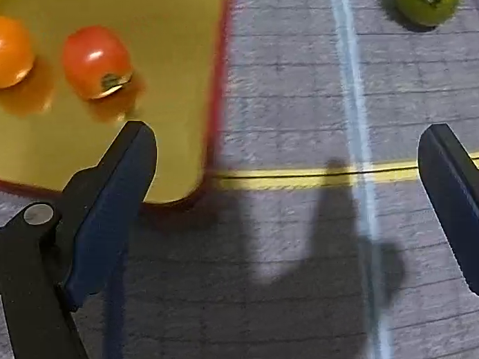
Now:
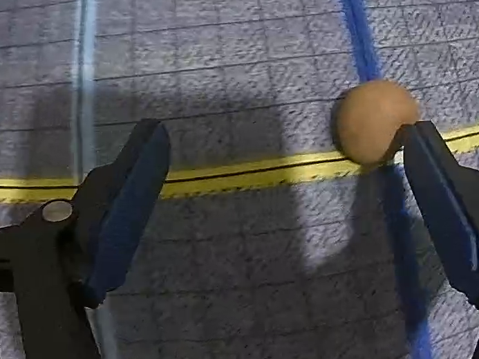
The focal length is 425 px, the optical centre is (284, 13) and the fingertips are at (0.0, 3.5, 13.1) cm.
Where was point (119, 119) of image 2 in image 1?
[386, 123]
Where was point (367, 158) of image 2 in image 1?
out of view
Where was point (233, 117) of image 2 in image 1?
[462, 123]
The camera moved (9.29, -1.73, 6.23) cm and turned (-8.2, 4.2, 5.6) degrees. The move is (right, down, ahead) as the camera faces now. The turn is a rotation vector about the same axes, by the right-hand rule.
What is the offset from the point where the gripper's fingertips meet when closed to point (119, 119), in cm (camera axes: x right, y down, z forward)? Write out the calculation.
Same point in image 1: (386, 123)
Lens distortion: too large to triangulate
Depth: about 13.4 cm
Right of the camera: about -5.6 cm
Down from the camera: about 3.6 cm
Offset = (right, down, depth) - fingertips = (-5.6, 3.6, 13.4) - (0.0, 3.5, 13.1) = (-5.6, 0.1, 0.3) cm
Would closing now pinch that exact spot? no
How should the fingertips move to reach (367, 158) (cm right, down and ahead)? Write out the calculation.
Same point in image 1: out of view, so can't triangulate
Depth: about 12.4 cm
Right of the camera: about 2.6 cm
Down from the camera: about 4.4 cm
Offset = (right, down, depth) - fingertips = (2.6, 4.4, 12.4) - (0.0, 3.5, 13.1) = (2.6, 0.9, -0.7) cm
Would closing now pinch that exact spot? maybe
